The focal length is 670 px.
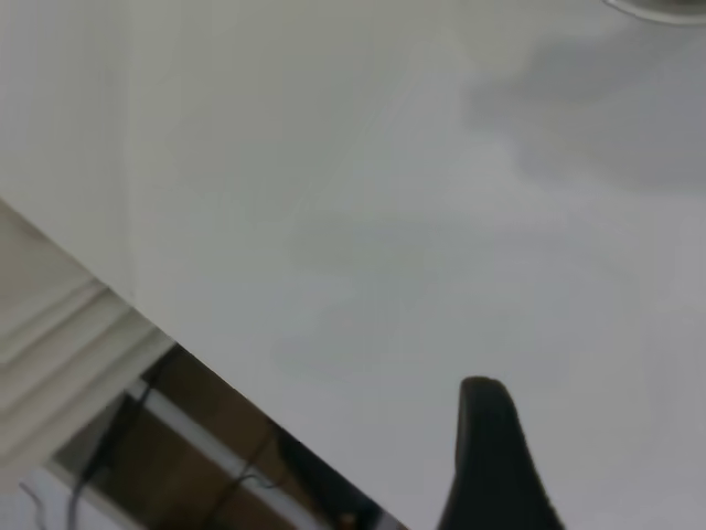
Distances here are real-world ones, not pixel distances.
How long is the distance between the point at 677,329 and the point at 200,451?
1114mm

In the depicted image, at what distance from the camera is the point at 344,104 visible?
0.32 meters

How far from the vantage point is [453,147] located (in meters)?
0.31

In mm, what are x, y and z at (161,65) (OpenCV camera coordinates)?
(-104, -109, 357)

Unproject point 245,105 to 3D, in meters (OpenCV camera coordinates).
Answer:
(-0.058, -0.085, 0.345)

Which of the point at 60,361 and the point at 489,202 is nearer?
the point at 489,202

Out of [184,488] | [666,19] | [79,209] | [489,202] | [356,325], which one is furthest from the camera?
[184,488]

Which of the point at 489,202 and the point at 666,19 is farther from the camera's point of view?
the point at 489,202

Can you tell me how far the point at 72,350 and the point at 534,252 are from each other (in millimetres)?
304

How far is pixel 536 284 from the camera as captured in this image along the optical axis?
0.33m

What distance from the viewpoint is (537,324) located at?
336mm

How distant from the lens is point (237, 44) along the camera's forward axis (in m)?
0.33

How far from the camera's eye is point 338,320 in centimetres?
38.9

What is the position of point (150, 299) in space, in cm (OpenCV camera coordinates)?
(-13.9, 1.8, 44.9)

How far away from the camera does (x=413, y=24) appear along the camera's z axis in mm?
290

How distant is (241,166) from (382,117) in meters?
0.09

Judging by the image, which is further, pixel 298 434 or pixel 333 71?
pixel 298 434

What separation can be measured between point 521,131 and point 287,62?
11.5 cm

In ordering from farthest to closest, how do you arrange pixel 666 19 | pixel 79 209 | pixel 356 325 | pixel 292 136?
pixel 79 209 > pixel 356 325 > pixel 292 136 > pixel 666 19

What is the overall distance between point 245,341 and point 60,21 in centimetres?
21.1

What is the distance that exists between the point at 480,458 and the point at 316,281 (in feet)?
0.95

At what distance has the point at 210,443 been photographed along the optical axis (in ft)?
4.15

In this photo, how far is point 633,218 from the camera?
0.29 m
